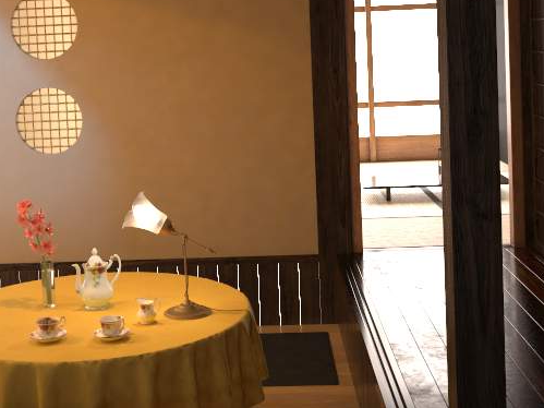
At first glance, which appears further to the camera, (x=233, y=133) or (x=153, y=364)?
(x=233, y=133)

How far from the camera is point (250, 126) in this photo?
5.98 metres

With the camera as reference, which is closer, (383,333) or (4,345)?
(4,345)

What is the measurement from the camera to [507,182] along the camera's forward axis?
25.9ft

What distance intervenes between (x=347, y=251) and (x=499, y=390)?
3.93m

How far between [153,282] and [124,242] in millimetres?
1630

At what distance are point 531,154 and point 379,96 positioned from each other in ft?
27.6

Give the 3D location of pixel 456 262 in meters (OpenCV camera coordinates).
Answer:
(0.39, 0.12, 2.13)

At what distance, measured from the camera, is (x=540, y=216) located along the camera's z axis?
6.00 meters

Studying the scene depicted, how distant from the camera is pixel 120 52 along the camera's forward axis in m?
5.89

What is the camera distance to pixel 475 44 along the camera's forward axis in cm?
205

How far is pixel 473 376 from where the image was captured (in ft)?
7.13

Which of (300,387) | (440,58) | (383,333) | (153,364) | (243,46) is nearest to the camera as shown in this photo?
(440,58)

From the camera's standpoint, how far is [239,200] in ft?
19.9

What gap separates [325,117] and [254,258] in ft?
3.22

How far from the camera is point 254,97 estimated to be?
19.5 feet

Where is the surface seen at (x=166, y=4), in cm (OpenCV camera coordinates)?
(-65, -122, 584)

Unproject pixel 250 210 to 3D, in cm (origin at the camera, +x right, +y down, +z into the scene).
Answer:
(-14, 4, 606)

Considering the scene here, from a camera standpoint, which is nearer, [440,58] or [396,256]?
[440,58]

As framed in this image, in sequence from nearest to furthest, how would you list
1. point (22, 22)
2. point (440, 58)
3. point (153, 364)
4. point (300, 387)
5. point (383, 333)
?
1. point (440, 58)
2. point (153, 364)
3. point (383, 333)
4. point (300, 387)
5. point (22, 22)

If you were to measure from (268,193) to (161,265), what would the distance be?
811mm

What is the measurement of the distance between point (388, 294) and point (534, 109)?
1611 millimetres

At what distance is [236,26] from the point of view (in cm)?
587
